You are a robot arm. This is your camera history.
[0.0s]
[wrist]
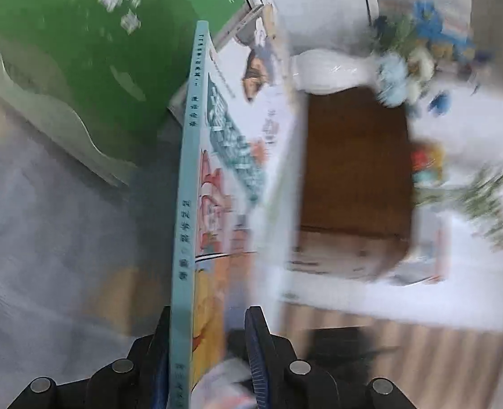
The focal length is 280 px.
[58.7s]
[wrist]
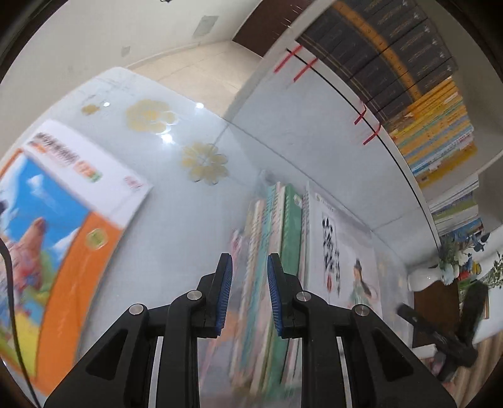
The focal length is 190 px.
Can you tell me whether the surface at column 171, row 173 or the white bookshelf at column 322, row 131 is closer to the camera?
the surface at column 171, row 173
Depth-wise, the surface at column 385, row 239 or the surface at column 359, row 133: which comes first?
the surface at column 359, row 133
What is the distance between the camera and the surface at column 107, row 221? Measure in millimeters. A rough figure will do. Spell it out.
one hundred forty-five millimetres
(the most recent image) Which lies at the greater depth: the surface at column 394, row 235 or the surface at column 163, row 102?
the surface at column 394, row 235
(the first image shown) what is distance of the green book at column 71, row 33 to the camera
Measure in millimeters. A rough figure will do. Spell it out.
eighty-seven millimetres
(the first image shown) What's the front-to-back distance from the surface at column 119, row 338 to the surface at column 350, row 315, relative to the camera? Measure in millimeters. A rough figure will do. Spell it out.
one thousand three hundred ninety-one millimetres
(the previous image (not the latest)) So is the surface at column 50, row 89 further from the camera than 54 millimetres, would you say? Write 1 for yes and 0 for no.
1
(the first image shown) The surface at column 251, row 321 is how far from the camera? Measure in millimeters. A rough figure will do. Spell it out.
one hundred two millimetres
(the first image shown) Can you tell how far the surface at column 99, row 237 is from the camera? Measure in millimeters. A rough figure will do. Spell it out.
one hundred twenty-two millimetres
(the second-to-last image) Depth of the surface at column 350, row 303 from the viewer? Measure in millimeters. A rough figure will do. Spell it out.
one thousand five hundred thirty-two millimetres
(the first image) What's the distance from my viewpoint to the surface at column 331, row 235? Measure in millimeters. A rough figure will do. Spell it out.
five hundred thirty-two millimetres
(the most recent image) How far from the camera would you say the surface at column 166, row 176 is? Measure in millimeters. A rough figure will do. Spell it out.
two hundred fifteen millimetres
